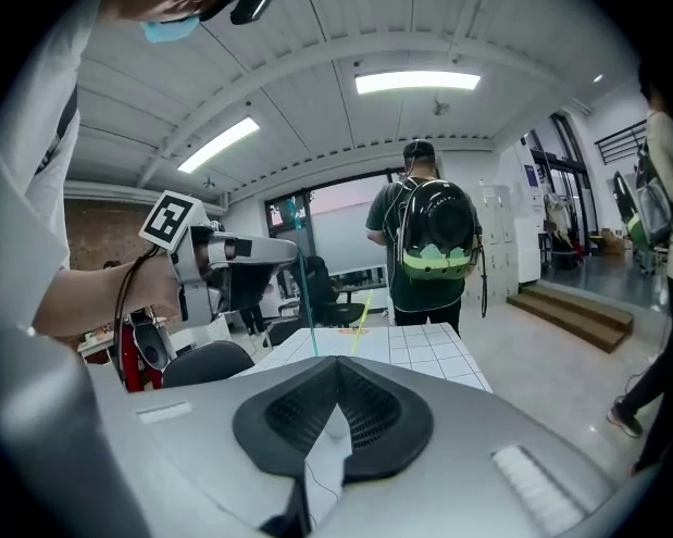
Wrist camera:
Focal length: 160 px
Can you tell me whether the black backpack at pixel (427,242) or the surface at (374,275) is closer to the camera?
The closer one is the black backpack at pixel (427,242).

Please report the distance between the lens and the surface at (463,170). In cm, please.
225.7 cm or so.

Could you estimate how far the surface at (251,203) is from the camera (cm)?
It's roughly 317.3 cm from the lens.

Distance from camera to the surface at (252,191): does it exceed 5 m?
No.

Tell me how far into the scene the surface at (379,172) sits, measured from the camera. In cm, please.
I'd say 293.0 cm.

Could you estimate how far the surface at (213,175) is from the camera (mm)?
2365 mm or so.

